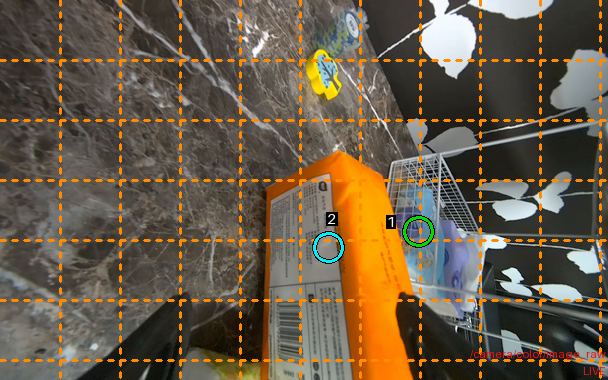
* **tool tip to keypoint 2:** 2 inches
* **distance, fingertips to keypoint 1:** 11 inches
